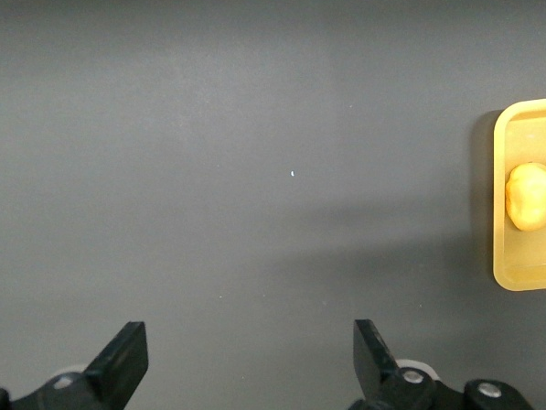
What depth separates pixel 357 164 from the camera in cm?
50.7

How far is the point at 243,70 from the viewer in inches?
19.24

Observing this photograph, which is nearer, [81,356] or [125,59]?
[125,59]

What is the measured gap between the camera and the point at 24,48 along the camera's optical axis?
492 millimetres

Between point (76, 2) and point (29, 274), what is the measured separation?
40.7 centimetres

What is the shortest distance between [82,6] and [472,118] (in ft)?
1.821

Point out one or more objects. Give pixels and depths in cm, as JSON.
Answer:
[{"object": "tray", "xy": [527, 271], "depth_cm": 51.7}, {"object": "potato", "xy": [532, 196], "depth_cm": 45.4}]

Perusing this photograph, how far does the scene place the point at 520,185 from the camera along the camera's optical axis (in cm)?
46.2

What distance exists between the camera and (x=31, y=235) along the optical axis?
0.541 metres

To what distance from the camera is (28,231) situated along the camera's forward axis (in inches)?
21.27

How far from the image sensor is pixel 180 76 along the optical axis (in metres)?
0.493

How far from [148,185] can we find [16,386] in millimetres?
425

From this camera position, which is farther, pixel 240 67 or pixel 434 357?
pixel 434 357

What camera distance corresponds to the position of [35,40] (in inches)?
19.27

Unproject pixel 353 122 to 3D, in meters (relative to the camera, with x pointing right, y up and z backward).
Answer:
(0.112, 0.116, -0.497)

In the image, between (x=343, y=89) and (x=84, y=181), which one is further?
(x=84, y=181)

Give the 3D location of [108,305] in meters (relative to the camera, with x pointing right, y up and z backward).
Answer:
(-0.262, -0.160, -0.559)

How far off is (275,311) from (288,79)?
0.346 metres
